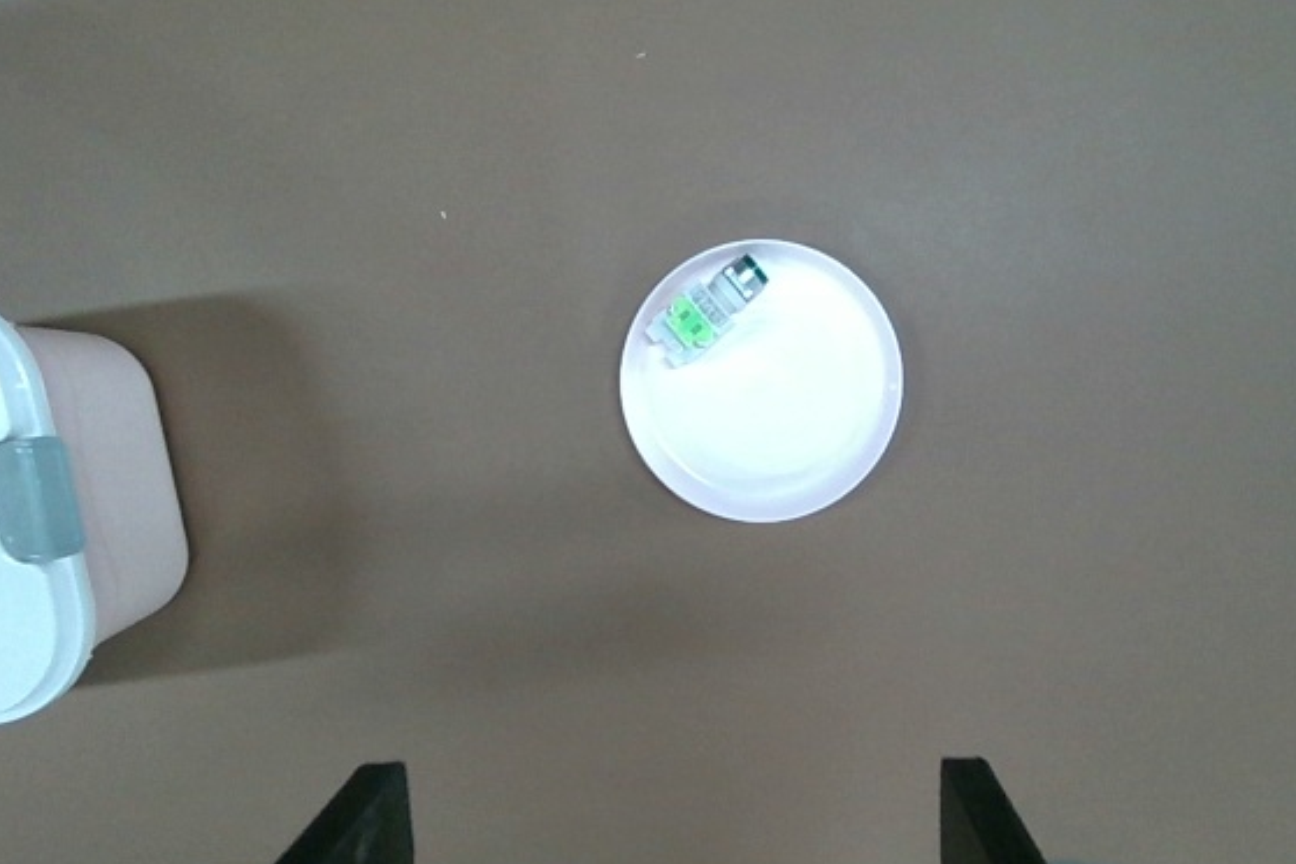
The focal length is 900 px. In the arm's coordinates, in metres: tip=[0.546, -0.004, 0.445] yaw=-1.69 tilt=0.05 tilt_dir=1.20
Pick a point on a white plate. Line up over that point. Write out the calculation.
White plate: at (762, 430)
Going straight down, the gripper lands at: (746, 467)
Gap right in the picture ≈ 0.011 m
Gap up in the picture ≈ 0.025 m
Picture right, in the arm's axes = (cos(yaw), sin(yaw)) = (cos(-1.69), sin(-1.69)) = (-0.119, -0.993)
Picture up, in the arm's axes = (-sin(yaw), cos(yaw)) = (0.993, -0.119)
Move = gap right × picture right + gap up × picture up = 0.011 × (-0.119, -0.993) + 0.025 × (0.993, -0.119) = (0.024, -0.014) m
Goal = tip + move = (0.546, -0.004) + (0.024, -0.014) = (0.570, -0.018) m
Distance to move = √(0.024² + (-0.014)²) = 0.028 m
Lined up before the move (within 0.02 m)? 0.028 ≥ 0.02, so no
